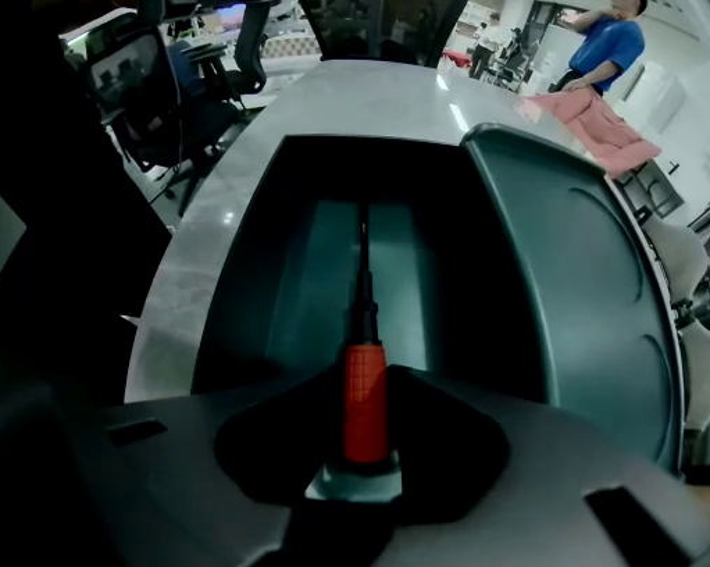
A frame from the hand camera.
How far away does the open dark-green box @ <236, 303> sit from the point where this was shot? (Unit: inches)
about 3.8 inches
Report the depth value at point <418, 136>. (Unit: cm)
about 21.1 centimeters
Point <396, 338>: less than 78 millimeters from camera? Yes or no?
no
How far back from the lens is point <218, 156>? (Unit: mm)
about 1278 millimeters
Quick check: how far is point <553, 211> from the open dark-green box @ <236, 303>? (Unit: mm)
about 170 millimeters
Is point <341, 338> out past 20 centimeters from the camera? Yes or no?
no
